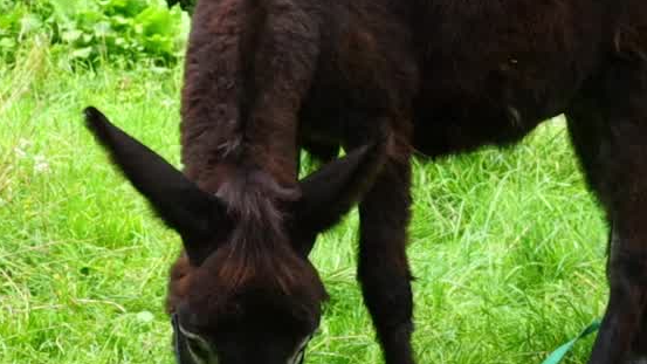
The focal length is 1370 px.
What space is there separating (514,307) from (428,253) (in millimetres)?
694

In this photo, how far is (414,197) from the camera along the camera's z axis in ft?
20.1

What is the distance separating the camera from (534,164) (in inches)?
254

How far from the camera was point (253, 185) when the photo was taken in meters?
3.13

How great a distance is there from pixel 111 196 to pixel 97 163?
366 millimetres

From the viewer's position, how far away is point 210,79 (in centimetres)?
342

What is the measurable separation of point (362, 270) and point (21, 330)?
1337mm

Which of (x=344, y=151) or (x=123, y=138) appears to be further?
(x=344, y=151)

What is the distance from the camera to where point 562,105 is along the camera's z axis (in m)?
4.36

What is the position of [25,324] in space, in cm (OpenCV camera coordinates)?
(-100, 48, 462)

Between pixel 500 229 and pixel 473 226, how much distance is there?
0.13 m

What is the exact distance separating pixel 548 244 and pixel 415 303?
690 millimetres

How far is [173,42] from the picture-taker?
805 centimetres

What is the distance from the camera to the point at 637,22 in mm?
4418

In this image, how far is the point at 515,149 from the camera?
6498mm

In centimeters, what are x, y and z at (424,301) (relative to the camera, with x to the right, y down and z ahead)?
(37, 44, 503)

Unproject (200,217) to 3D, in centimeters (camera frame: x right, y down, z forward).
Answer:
(-27, 8, 305)

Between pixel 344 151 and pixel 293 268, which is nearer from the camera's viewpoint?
pixel 293 268

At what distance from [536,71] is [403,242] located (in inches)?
27.8

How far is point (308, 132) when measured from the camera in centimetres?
372
